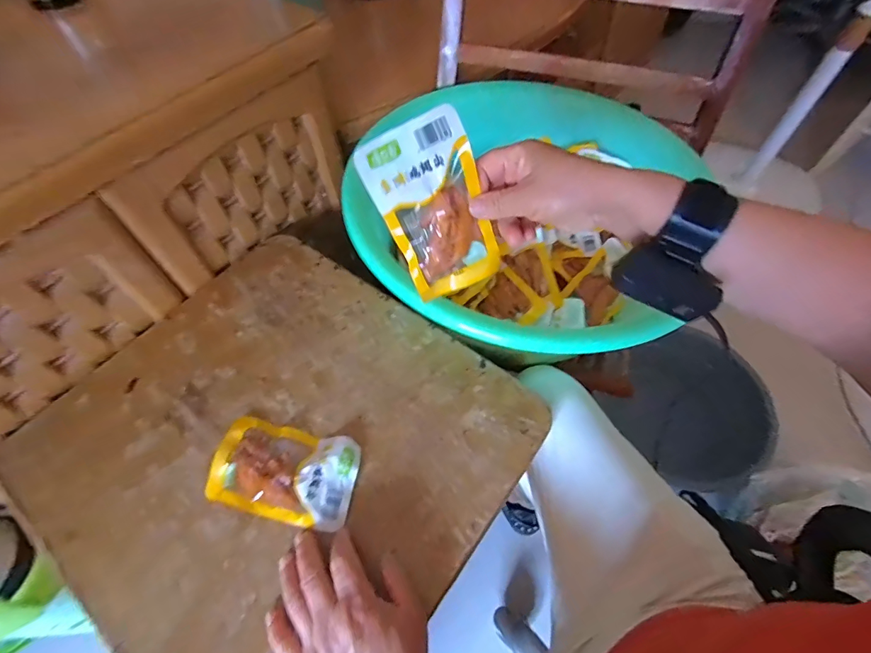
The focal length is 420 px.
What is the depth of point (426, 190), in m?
0.334
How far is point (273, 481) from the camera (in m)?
0.393
